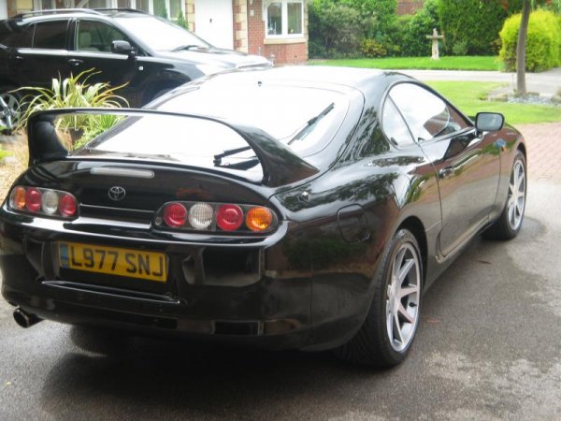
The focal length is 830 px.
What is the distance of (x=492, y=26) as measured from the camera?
1283 inches

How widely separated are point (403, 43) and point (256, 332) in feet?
112

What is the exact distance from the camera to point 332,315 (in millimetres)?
3578

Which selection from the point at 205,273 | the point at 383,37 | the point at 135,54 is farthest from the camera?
the point at 383,37

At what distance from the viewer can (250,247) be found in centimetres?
333

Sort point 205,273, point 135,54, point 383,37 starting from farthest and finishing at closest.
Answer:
point 383,37
point 135,54
point 205,273

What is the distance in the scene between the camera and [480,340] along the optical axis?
448 cm

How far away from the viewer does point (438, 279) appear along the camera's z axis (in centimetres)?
563

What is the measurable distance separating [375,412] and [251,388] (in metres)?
0.62

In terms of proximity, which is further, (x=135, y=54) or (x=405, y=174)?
(x=135, y=54)

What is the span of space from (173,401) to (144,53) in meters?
8.10

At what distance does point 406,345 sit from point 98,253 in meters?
1.64

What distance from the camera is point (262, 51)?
32.2 meters

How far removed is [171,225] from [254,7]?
1144 inches

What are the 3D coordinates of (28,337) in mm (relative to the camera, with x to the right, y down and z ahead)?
(-1392, 700, 4566)

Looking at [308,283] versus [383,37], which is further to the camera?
[383,37]

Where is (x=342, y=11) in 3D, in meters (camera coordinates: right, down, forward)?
(2.76, -8.83, 36.75)

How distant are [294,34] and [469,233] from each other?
3042 cm

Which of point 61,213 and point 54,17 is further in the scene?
point 54,17

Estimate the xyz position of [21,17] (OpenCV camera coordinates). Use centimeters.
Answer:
(-381, -284, 1216)

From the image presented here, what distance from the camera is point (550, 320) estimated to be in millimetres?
4789

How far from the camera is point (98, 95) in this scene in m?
8.66

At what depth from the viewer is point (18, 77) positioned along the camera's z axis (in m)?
11.8
